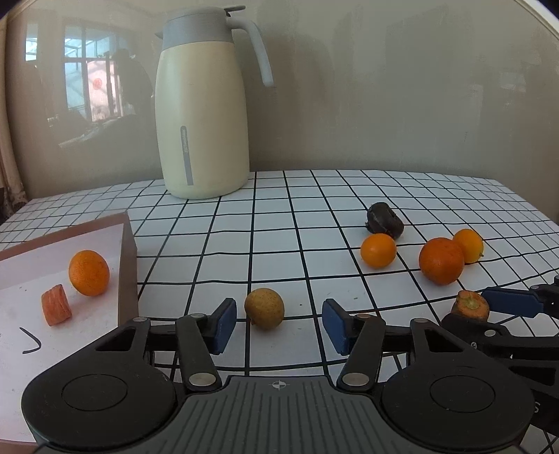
| distance camera to the spot at column 116, row 309 | 175 mm |
| the spot at column 374, row 102 depth estimate | 407 mm |
| estimated depth of the spot at column 456, row 154 | 458 mm |
| depth separation the spot at column 430, row 307 to the spot at column 326, row 151 | 278 mm |
